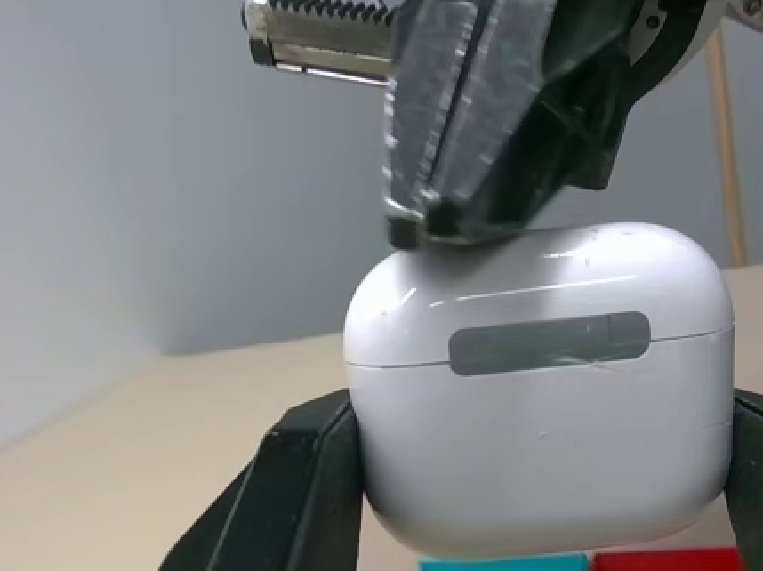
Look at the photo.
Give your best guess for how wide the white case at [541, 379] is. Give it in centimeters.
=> 4.8 cm.
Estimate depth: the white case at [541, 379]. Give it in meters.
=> 0.087 m.
